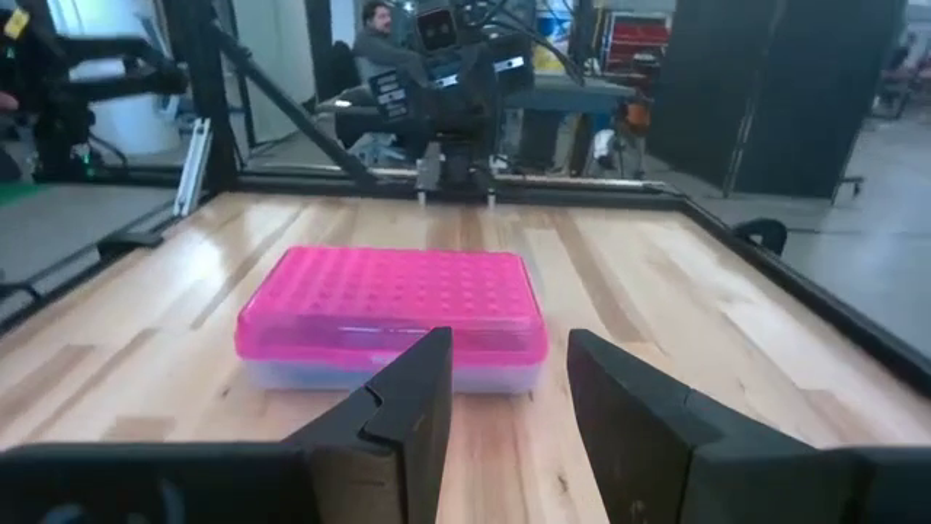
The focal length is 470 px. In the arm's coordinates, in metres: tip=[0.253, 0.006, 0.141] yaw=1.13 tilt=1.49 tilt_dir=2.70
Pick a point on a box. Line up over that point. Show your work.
Box: pixel (346, 303)
Going straight down, the gripper lands: below the picture
Offset right in the picture ≈ -0.086 m
Offset up in the picture ≈ 0.189 m
Picture right, in the arm's axes = (cos(yaw), sin(yaw)) = (cos(1.13), sin(1.13)) = (0.427, 0.904)
Picture up, in the arm's axes = (-sin(yaw), cos(yaw)) = (-0.904, 0.427)
Move = offset right × picture right + offset up × picture up = -0.086 × (0.427, 0.904) + 0.189 × (-0.904, 0.427) = (-0.208, 0.003) m
Goal = tip + move = (0.253, 0.006) + (-0.208, 0.003) = (0.045, 0.009) m
Distance to move = √((-0.208)² + 0.003²) = 0.208 m
Lined up before moving (within 0.02 m)? 0.208 ≥ 0.02, so no
